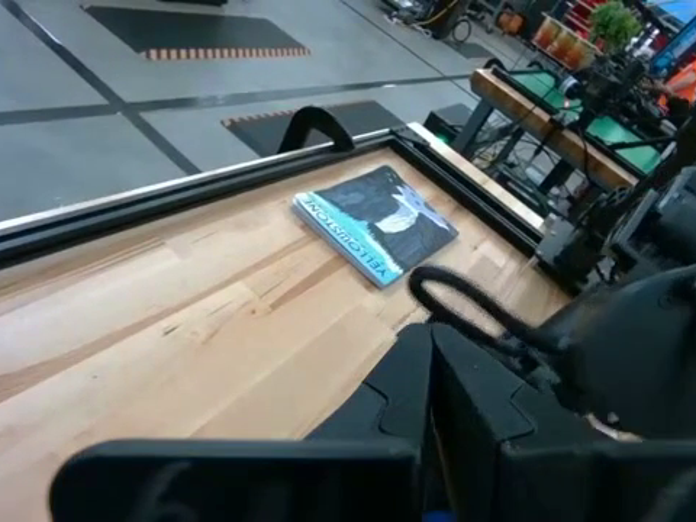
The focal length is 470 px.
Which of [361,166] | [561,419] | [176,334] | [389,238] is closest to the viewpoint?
[561,419]

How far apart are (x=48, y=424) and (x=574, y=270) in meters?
0.685

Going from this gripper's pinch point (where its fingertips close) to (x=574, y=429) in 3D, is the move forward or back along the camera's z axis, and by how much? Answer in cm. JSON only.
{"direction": "back", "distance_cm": 5.0}

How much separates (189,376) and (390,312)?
0.223 metres

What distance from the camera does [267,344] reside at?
16.27 inches

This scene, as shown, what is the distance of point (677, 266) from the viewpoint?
24.1cm

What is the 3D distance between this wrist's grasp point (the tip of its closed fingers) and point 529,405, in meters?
0.044

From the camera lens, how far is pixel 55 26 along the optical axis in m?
2.436

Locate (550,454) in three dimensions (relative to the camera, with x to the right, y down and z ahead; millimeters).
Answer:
(21, 20, 46)

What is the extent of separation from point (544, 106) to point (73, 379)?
1788mm

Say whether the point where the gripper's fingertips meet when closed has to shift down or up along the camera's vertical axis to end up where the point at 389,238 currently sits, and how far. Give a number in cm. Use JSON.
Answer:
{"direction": "up", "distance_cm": 4.8}

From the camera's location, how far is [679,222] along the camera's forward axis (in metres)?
0.244

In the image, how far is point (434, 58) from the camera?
16.776 ft

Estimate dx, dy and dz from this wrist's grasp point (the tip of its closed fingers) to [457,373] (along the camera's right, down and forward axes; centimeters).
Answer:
(-0.1, -0.1, -3.0)

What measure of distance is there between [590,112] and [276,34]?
2.695 m

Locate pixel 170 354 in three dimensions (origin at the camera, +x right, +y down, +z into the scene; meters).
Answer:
(-0.134, 0.071, 0.369)

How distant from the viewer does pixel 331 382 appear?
41.1cm

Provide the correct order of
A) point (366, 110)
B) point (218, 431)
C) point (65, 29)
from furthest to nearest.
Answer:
point (366, 110) > point (65, 29) > point (218, 431)

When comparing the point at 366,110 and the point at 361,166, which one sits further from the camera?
the point at 366,110

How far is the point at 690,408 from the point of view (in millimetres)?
178

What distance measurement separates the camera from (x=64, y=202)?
164.6 cm

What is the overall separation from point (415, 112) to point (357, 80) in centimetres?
51.1

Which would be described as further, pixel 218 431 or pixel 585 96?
pixel 585 96

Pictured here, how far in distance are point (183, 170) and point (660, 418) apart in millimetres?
2057

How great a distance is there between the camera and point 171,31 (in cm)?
294.6

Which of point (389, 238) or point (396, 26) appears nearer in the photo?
point (389, 238)

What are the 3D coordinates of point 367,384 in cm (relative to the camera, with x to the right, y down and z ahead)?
(0.3, 1.9, 7.4)
